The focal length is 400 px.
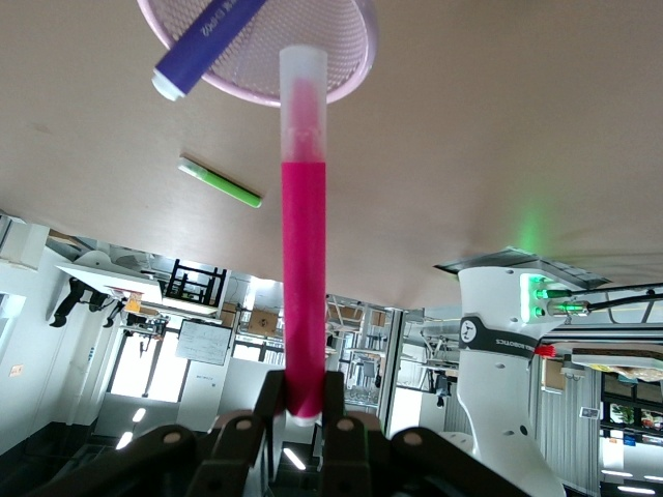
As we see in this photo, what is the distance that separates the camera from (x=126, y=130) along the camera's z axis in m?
0.45

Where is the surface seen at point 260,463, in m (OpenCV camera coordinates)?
(-0.020, 0.059, 0.109)

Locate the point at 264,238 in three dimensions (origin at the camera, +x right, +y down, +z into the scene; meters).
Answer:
(-0.136, -0.022, 0.786)

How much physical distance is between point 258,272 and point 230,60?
3.212 ft

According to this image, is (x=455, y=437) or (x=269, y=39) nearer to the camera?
(x=269, y=39)

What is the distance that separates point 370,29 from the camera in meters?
0.15

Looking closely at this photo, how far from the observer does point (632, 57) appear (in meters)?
0.24

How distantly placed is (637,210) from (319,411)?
17.48 inches

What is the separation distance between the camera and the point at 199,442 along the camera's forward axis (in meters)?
0.12

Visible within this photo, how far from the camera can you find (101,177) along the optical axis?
0.61 meters

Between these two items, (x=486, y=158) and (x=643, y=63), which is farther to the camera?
(x=486, y=158)

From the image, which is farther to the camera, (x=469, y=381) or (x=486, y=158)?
(x=469, y=381)

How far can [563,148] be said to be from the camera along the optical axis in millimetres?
343

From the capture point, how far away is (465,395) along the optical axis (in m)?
0.65

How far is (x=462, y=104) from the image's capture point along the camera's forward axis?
310 mm

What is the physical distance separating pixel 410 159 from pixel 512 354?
400 mm

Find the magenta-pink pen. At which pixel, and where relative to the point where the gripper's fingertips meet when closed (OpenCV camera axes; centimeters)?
(303,239), offset (0.1, -6.3, -3.4)

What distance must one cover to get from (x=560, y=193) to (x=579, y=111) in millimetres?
141
